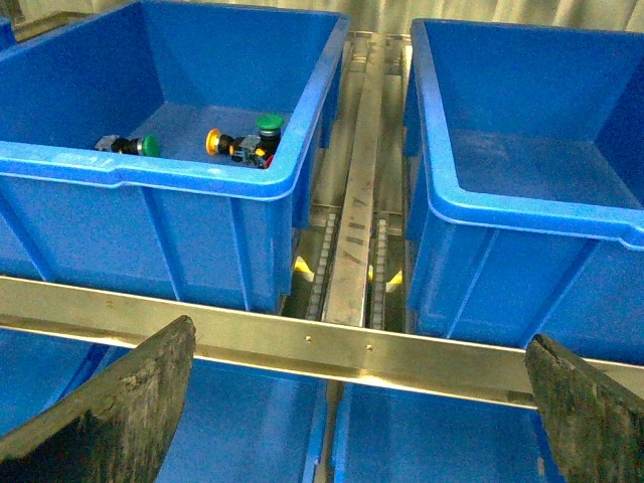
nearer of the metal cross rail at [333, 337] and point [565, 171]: the metal cross rail at [333, 337]
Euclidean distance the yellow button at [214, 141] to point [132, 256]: 293 mm
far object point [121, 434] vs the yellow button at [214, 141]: the yellow button at [214, 141]
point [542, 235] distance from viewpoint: 267 mm
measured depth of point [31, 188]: 300 mm
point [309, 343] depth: 353 mm
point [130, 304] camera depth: 348 mm
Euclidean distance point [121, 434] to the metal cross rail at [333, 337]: 280 mm
